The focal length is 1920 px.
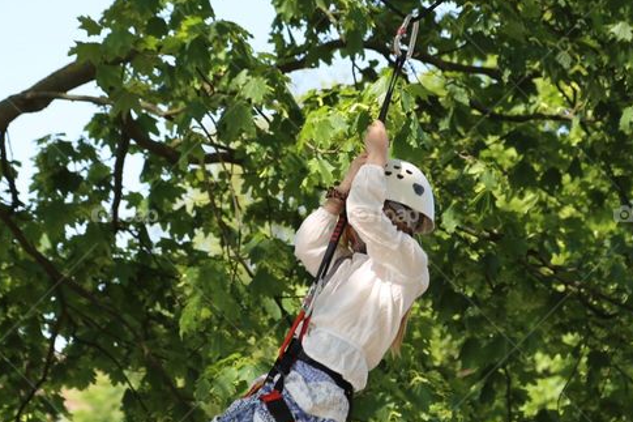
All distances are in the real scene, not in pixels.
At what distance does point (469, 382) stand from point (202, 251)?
2.18 metres

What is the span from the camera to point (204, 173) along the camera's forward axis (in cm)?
1155

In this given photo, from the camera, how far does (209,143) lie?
1043 centimetres

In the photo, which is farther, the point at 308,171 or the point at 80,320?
the point at 80,320

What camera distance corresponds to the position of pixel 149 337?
12.0 metres

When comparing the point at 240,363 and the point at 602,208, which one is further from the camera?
the point at 602,208

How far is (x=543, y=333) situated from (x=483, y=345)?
72cm

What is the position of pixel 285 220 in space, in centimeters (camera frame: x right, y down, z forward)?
(-20, 6, 1211)

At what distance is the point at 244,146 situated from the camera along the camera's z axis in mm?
10456

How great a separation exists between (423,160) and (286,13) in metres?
1.16

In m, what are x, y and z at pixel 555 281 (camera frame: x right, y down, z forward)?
(1.52, 0.45, 12.17)

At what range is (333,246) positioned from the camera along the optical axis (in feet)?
21.5

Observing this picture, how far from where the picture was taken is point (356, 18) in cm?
1021

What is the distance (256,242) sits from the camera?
10.7 metres

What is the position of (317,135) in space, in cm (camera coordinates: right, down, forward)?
(1, -38, 973)

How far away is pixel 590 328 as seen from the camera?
1240 centimetres

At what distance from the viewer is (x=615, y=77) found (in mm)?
11508

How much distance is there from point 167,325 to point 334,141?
8.97 feet

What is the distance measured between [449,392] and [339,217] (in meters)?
4.81

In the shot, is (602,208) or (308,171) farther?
(602,208)

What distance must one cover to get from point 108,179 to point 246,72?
2.03 metres
